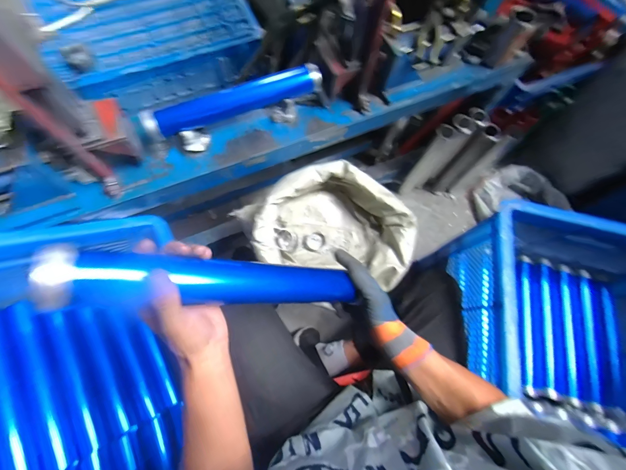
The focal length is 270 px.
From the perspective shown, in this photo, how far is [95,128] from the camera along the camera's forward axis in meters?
0.47

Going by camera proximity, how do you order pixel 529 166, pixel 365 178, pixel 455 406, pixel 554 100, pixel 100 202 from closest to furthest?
pixel 455 406, pixel 100 202, pixel 365 178, pixel 554 100, pixel 529 166

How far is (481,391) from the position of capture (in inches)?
15.33

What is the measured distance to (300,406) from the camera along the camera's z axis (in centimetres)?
49.1

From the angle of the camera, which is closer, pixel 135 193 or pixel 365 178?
pixel 135 193

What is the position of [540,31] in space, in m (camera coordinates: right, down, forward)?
(0.622, -0.556, 0.751)

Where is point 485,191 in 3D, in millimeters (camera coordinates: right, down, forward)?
(668, -170, 1063)

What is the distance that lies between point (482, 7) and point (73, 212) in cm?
103.4

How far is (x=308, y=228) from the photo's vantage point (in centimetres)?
77.2

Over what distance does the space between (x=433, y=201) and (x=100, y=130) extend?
1051 mm

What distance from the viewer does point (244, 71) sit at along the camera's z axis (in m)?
0.90

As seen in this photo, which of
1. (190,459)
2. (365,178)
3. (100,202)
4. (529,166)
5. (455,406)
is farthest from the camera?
(529,166)

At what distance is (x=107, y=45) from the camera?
0.80 m

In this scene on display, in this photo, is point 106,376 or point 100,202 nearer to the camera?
point 100,202

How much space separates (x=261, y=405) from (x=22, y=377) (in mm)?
527

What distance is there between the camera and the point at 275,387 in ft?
1.58

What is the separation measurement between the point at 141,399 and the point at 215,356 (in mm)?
541

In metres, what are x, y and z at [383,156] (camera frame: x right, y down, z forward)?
(0.282, -0.314, 1.102)

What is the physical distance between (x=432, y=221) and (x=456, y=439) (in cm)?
87.6

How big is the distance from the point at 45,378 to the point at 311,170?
0.74m

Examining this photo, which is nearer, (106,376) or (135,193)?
(135,193)

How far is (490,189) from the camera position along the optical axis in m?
1.06

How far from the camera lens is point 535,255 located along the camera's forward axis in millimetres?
763
